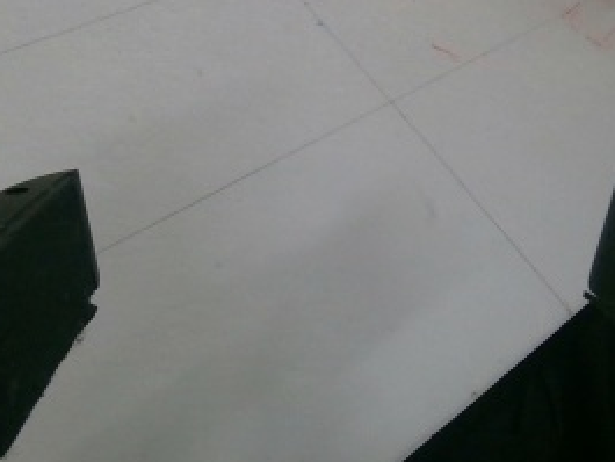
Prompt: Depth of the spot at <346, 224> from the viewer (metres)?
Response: 0.183 m

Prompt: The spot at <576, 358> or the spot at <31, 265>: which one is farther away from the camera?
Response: the spot at <576, 358>

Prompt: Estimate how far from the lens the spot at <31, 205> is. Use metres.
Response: 0.072 m

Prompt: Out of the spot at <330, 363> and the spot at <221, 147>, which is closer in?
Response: the spot at <330, 363>

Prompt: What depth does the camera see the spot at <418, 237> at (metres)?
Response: 0.185 m

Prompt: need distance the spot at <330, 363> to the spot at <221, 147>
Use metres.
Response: 0.088 m

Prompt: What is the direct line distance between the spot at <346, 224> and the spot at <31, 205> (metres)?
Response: 0.123 m

